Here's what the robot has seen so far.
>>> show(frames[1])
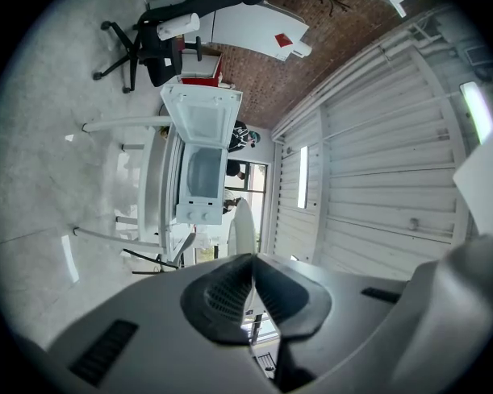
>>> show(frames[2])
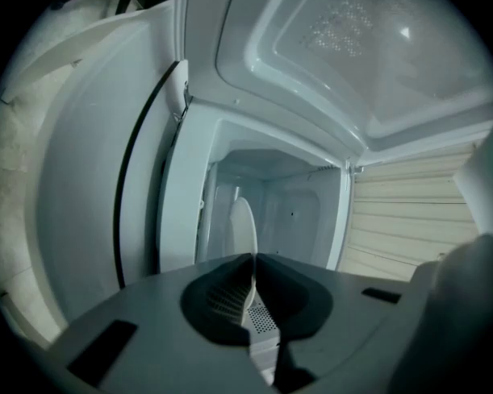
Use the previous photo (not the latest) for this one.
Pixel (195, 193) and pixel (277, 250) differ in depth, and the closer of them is pixel (195, 193).
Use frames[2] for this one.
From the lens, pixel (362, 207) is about four feet away.
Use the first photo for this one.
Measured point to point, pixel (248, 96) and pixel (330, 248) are eleven feet apart.
